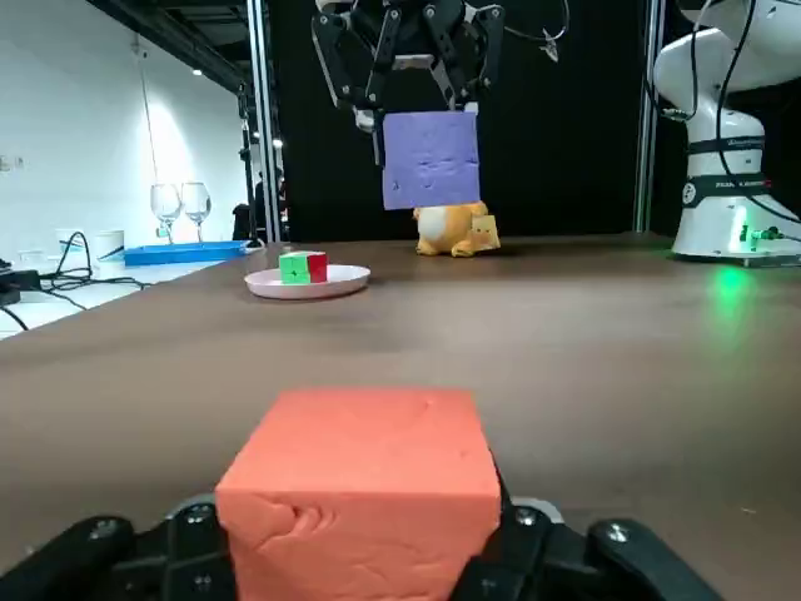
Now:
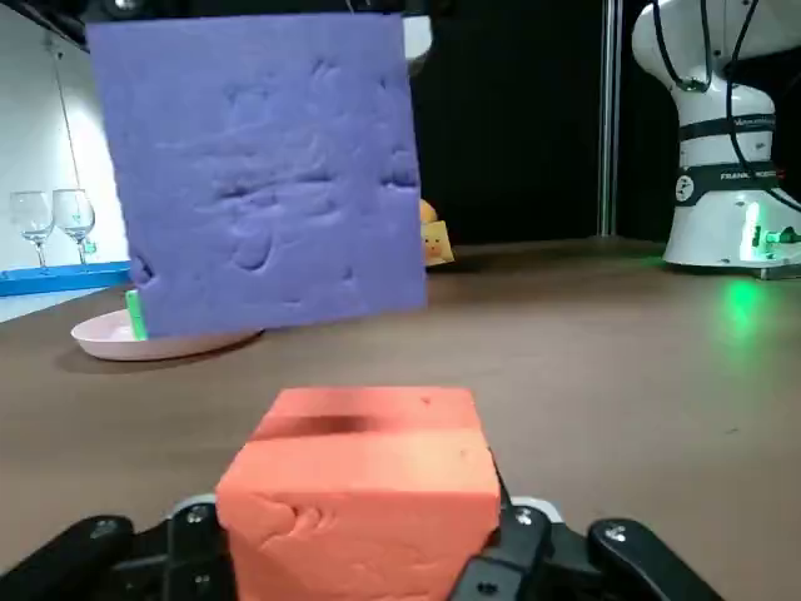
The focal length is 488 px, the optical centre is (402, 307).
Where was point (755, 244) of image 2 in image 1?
[742, 239]
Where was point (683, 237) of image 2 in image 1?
[687, 232]
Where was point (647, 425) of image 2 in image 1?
[601, 329]
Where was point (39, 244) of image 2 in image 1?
[169, 225]
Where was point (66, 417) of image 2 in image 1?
[271, 320]
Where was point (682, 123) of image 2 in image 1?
[690, 141]
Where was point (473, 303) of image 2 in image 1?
[512, 275]
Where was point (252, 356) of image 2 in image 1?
[363, 298]
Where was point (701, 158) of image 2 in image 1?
[701, 170]
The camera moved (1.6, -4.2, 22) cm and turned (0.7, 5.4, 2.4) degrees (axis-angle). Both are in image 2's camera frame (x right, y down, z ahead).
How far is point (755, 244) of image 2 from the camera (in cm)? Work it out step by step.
Match in image 1: (742, 239)
Lens distortion: small
Without the rotation = (742, 239) rotated by (-0.7, -5.4, -2.4) degrees = (674, 236)
Disparity in x = 674 - 755 = -81 px
Pixels from centre = 674 - 402 = 272 px
Depth = (focal length × move right - pixels from centre × move ahead) / disparity = (488 × 1.6 - 272 × 22) / (-81) = (780.8 - 5984) / (-81) = -5203.2 / (-81) = 64.2 cm
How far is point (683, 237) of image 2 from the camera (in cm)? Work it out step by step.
Match in image 1: (687, 232)
Lens distortion: small
Without the rotation = (687, 232) rotated by (-0.7, -5.4, -2.4) degrees = (625, 231)
Disparity in x = 625 - 683 = -58 px
Pixels from centre = 625 - 402 = 223 px
Depth = (focal length × move right - pixels from centre × move ahead) / disparity = (488 × 1.6 - 223 × 22) / (-58) = (780.8 - 4906) / (-58) = -4125.2 / (-58) = 71.1 cm
